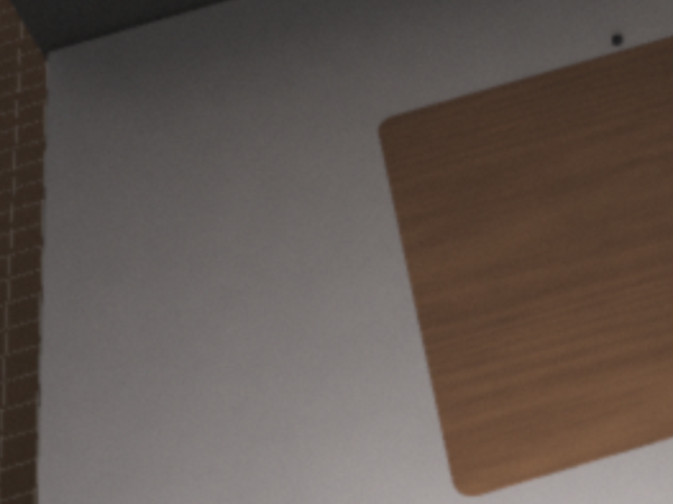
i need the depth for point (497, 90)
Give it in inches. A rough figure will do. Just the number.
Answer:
44
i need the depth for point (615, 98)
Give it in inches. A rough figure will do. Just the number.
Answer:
42
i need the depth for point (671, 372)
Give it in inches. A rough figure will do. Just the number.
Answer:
34
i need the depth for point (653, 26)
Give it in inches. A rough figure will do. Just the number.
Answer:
44
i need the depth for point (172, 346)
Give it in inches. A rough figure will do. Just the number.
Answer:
40
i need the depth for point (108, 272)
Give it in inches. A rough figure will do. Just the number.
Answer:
43
